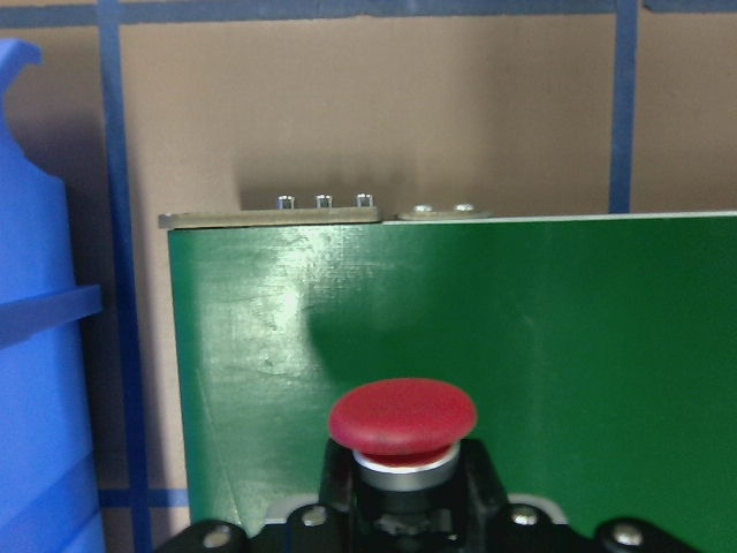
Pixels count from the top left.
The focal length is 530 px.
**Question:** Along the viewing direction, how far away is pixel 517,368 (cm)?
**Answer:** 19.7

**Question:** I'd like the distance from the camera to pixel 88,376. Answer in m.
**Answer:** 0.271

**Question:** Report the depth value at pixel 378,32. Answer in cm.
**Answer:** 24.6

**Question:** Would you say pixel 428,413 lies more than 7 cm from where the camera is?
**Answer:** yep

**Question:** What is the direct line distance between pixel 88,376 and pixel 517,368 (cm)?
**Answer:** 21.2

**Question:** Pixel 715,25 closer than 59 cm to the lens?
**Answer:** yep

